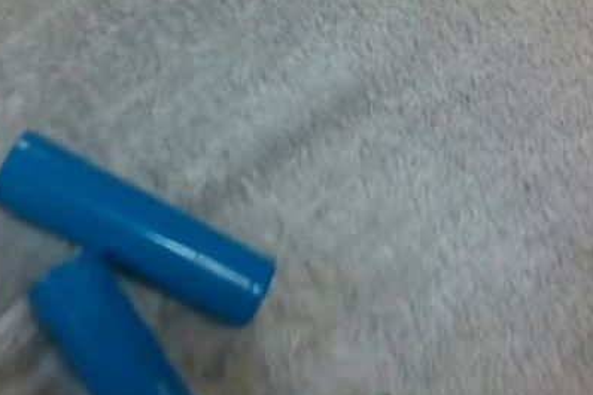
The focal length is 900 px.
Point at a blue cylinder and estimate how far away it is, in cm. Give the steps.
Location: (46, 182)
Opposite edges: (5, 162), (261, 300)
Apparent span = √((261 − 5)² + (300 − 162)²) = 291 px
True span ≈ 6.4 cm
Distance from the camera = focal length × true span ÷ apparent span = 900 × 6.4 ÷ 291 = 19.8 cm
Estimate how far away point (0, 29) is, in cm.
22.8
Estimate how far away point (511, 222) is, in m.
0.253
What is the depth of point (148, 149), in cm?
22.9
